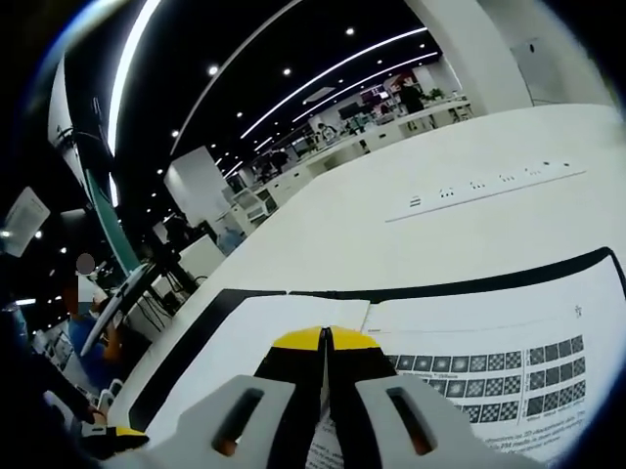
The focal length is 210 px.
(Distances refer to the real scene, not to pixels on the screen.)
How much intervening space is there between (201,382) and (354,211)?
1.007 ft

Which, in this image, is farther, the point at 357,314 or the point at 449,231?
the point at 449,231

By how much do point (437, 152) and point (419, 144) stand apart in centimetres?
17.8

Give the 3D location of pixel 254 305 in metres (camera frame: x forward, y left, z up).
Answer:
(0.225, 0.078, -0.077)

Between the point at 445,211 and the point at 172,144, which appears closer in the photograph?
the point at 445,211

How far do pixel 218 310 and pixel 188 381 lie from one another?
0.422ft

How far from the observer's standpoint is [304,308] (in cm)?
17.2

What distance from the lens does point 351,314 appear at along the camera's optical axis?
134 mm

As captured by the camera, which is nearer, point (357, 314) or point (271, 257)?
point (357, 314)

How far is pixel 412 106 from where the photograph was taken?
3.119 metres

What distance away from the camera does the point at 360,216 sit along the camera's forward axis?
0.952 ft

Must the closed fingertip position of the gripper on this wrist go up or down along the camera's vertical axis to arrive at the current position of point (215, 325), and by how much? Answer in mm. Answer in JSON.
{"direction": "down", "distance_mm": 53}

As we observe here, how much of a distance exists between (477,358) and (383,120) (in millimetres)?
3783

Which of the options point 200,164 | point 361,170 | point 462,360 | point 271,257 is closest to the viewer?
point 462,360

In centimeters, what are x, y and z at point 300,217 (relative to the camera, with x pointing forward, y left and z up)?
(45.4, 4.5, 5.0)

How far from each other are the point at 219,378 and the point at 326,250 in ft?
0.622

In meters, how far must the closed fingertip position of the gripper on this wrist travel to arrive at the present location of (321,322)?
0.018

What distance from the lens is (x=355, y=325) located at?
0.401ft

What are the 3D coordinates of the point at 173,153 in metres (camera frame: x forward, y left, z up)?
(3.400, 3.243, 1.893)

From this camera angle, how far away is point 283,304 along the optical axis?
19.6 centimetres

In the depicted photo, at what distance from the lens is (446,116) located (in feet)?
10.101

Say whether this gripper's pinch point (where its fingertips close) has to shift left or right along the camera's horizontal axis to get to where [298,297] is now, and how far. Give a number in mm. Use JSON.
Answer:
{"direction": "left", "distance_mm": 26}

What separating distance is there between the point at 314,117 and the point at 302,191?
18.502 feet

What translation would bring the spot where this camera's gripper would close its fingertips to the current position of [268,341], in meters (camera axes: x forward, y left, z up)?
(0.030, 0.048, -0.024)

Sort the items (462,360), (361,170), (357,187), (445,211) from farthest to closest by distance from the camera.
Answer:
(361,170) > (357,187) > (445,211) > (462,360)

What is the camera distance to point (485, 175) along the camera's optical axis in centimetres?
19.2

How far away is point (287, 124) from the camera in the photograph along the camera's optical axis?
520.8 cm
